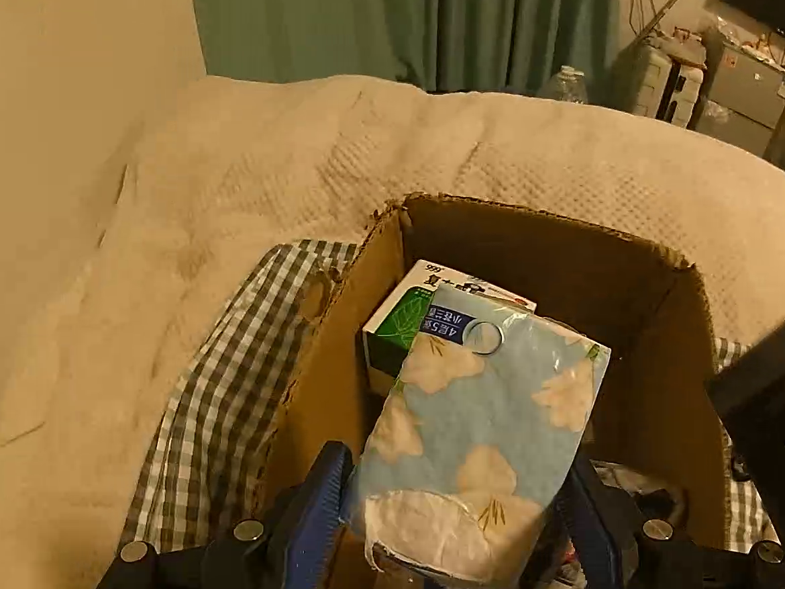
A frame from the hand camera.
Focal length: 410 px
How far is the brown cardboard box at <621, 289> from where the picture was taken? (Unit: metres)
Approximately 0.295 metres

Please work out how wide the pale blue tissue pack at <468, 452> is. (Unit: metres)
Approximately 0.052 metres

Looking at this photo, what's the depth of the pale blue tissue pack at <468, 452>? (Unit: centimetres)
Approximately 10.3 centimetres

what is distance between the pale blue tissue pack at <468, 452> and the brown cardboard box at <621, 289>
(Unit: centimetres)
Approximately 23.9 centimetres

